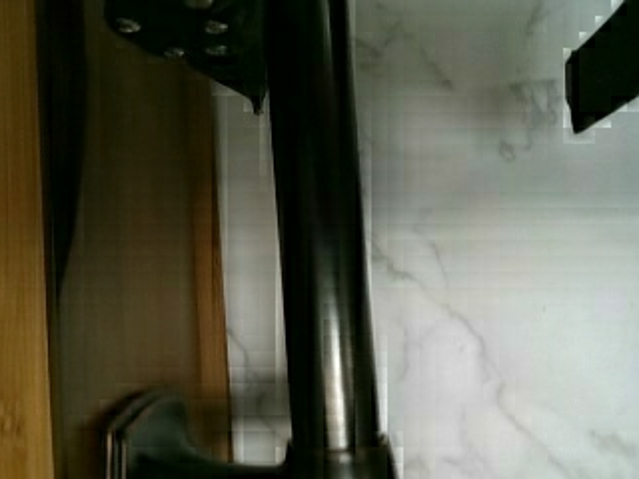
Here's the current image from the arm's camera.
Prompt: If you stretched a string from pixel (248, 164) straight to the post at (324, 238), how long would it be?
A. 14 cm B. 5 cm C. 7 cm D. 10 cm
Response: D. 10 cm

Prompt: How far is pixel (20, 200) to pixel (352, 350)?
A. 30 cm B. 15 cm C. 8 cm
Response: C. 8 cm

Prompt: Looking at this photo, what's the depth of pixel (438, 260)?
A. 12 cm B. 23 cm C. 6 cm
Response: B. 23 cm

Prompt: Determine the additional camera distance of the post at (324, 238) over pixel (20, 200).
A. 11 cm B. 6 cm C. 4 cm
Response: C. 4 cm

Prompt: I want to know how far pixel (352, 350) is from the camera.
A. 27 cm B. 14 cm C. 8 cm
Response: B. 14 cm

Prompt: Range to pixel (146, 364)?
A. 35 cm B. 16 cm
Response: B. 16 cm

